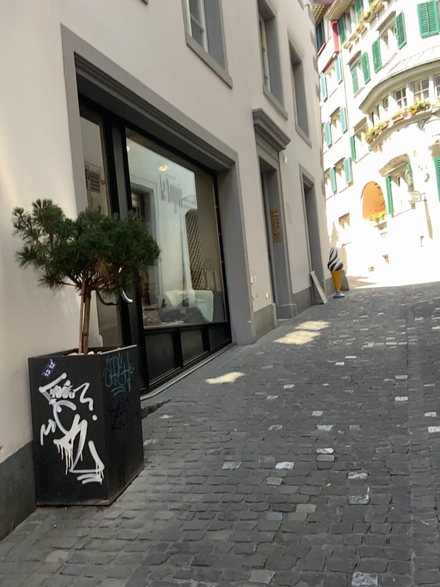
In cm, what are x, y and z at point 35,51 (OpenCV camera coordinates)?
(-109, -143, 392)

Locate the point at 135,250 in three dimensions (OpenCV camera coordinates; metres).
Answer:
(-0.45, -0.23, 3.50)

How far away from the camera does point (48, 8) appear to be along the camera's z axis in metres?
4.10

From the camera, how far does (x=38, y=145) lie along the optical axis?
12.7ft

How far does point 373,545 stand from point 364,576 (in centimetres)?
24

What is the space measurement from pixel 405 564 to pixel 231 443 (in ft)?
5.67

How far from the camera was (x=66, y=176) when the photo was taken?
4.05 m

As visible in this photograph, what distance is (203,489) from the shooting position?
337 centimetres

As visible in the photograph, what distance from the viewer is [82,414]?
10.9 ft

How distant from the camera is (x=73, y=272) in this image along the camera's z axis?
3.47m

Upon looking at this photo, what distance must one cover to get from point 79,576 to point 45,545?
0.39 metres

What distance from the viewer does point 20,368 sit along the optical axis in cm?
341

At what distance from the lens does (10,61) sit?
143 inches

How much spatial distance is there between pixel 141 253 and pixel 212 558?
1587 millimetres

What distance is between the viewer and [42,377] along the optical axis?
3427 millimetres

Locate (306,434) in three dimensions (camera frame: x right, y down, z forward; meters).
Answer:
(0.53, 0.86, 4.09)
